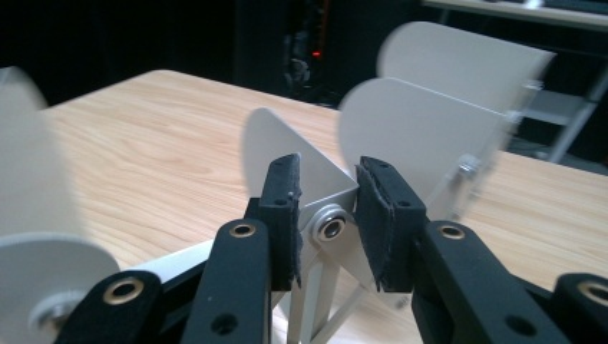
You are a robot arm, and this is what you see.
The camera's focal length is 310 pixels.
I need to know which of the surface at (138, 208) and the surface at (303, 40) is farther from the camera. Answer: the surface at (303, 40)
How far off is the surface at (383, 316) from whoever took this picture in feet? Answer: 0.8 ft
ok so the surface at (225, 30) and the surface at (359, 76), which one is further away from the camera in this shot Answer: the surface at (359, 76)
